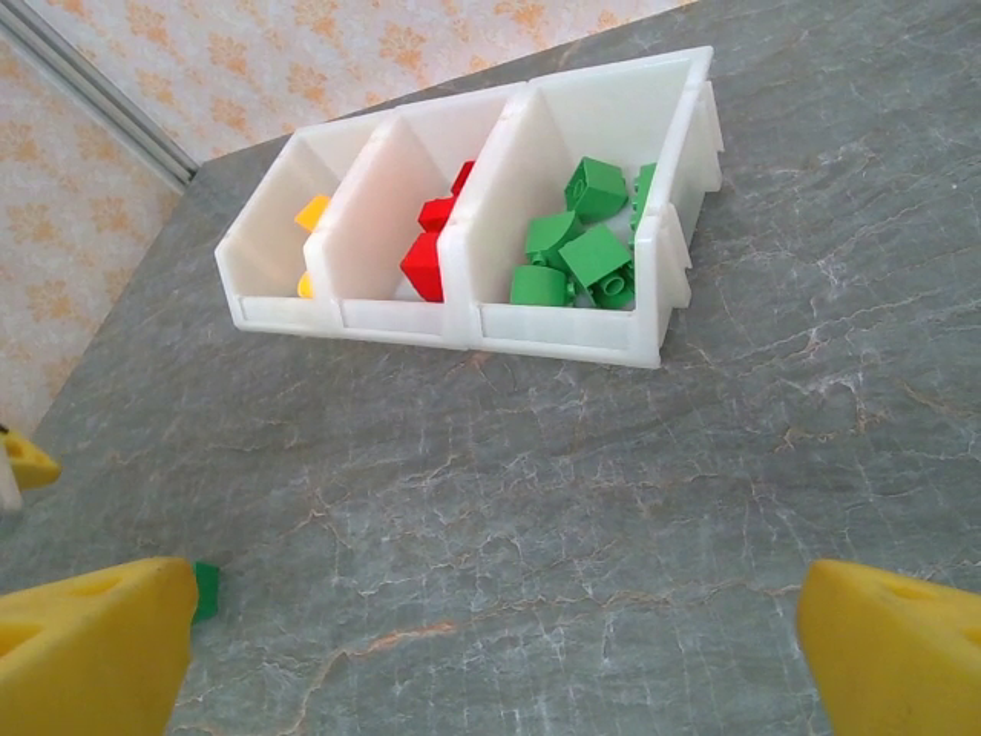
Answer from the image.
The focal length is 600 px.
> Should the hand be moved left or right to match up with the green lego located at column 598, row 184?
right
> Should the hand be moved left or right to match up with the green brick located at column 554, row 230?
right
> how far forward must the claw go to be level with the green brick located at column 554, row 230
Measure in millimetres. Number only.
304
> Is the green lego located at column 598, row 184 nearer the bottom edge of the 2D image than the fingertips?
no
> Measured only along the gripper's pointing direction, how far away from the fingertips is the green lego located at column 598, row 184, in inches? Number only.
13.1
